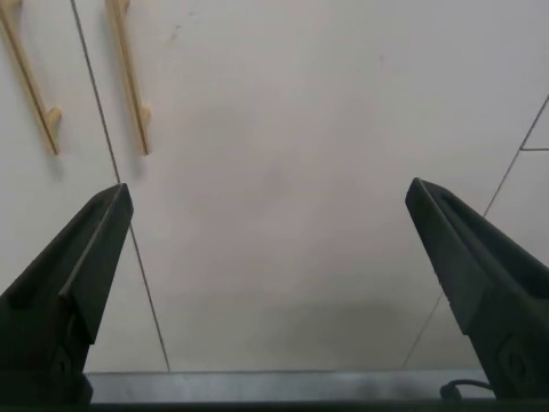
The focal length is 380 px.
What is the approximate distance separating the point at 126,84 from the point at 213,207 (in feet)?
0.50

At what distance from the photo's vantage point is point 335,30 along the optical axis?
0.28 m

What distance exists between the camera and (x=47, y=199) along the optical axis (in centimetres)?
35.8

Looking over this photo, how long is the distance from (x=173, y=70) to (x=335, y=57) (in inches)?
4.97

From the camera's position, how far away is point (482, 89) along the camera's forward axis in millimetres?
323

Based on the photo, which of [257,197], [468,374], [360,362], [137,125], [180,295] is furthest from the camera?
[468,374]

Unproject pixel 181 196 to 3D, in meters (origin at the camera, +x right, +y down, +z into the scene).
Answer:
(-0.095, -0.010, 0.370)

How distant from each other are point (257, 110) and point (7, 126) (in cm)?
21.7

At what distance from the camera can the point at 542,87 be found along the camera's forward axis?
32.7cm

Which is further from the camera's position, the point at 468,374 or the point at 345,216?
the point at 468,374

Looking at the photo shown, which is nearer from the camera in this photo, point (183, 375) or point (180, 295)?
point (180, 295)

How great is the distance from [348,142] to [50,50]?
25.4 centimetres

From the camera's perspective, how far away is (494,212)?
424mm

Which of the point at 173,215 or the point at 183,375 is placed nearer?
the point at 173,215

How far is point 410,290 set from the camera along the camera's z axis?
0.50m

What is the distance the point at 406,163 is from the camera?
1.202 ft

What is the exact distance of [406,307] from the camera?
53.0 centimetres

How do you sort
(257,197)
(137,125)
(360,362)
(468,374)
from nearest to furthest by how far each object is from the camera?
(137,125)
(257,197)
(360,362)
(468,374)

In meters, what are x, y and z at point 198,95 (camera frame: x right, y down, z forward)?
(-0.063, -0.090, 0.302)

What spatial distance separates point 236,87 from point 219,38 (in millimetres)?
40

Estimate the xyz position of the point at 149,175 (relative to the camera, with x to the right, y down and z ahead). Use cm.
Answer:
(-12.1, -2.9, 35.0)

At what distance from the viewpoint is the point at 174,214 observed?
1.265 ft

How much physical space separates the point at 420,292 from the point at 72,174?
443 millimetres
